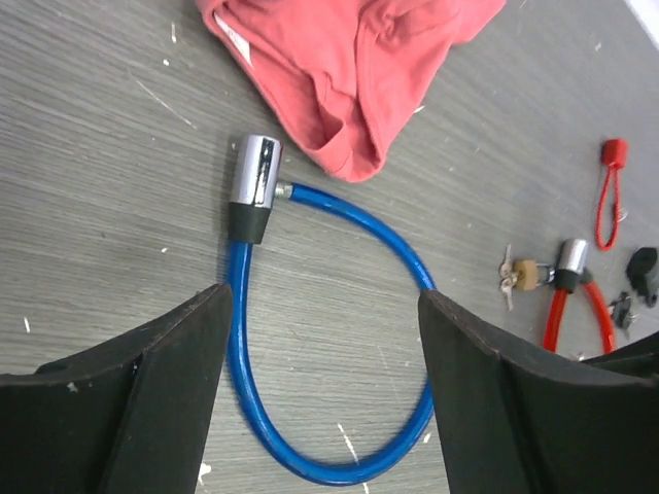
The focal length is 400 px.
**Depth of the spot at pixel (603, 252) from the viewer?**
51.7 centimetres, roughly.

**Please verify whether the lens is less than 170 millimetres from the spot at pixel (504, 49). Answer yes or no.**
No

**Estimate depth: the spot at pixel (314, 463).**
Somewhere near 26.9 centimetres.

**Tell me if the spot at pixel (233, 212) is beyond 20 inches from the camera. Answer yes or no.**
No

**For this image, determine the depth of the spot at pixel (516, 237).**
40.5 centimetres.

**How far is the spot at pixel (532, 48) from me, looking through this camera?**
About 42.2 centimetres from the camera.

